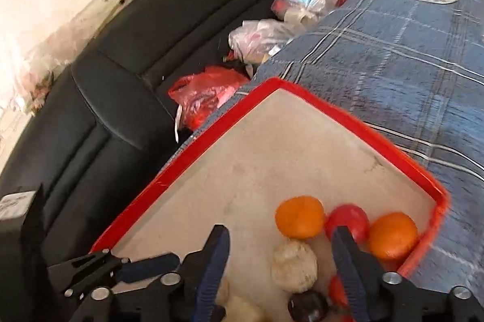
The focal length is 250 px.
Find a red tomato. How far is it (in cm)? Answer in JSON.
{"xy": [348, 218], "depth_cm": 15.7}
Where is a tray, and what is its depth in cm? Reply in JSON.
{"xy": [354, 123], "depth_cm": 19.2}
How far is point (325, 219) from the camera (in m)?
0.170
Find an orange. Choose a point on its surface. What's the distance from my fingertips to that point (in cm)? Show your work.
Where the fingertips would meet: pixel (280, 235), depth ≈ 12.9 cm
Orange: pixel (299, 222), depth ≈ 16.6 cm
Ahead = object depth - fingertip depth = 16.6 - 12.9 = 3.7 cm
Right of the fingertips ≈ 1.3 cm
Down from the fingertips ≈ 0.2 cm
Straight-line distance = √(ahead² + right² + down²) = √(3.7² + 1.3² + 0.2²) = 3.9 cm
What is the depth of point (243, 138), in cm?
24.8
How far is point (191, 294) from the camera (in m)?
0.069
